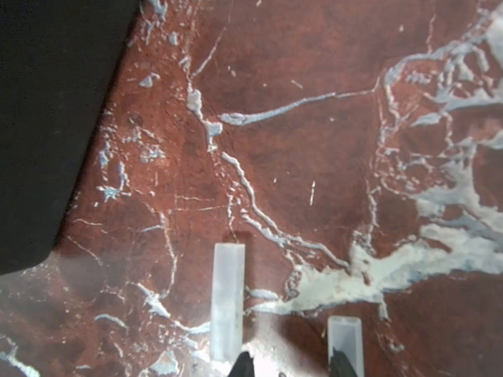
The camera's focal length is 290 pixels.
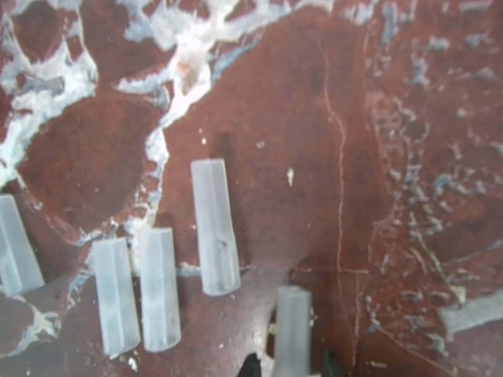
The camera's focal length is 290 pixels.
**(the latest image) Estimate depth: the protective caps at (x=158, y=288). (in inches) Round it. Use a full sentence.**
The range from the camera to the protective caps at (x=158, y=288) is 4in.

